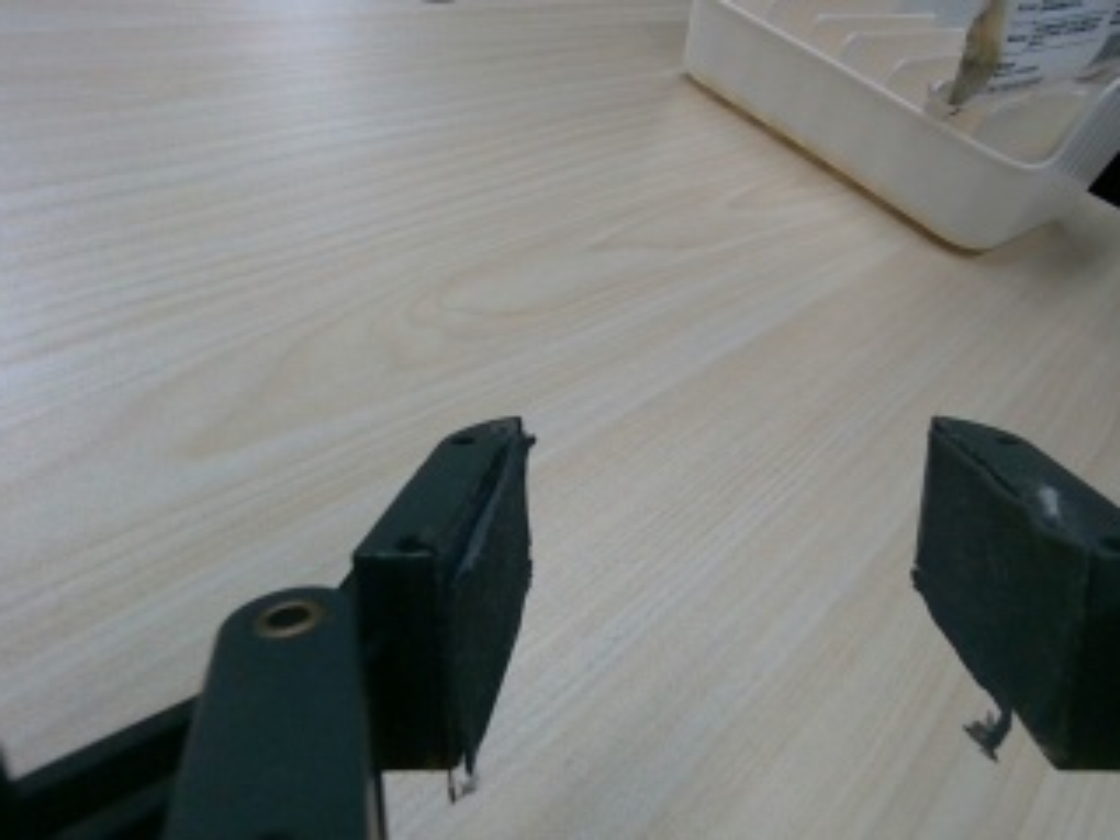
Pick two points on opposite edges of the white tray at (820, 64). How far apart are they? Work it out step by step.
Physical size ≈ 22.6 cm
Edges: (688, 49), (1107, 161)
Apparent size = √((1107 − 688)² + (161 − 49)²) = 434 px
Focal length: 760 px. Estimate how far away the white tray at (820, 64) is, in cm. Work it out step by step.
Distance from the camera = focal length × physical size ÷ apparent size = 760 × 22.6 ÷ 434 = 39.6 cm
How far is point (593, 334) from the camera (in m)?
0.257
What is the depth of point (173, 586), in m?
0.160
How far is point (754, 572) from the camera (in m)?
0.204
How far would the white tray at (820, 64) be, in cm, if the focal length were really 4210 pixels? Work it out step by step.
Distance from the camera = focal length × physical size ÷ apparent size = 4210 × 22.6 ÷ 434 = 219.2 cm
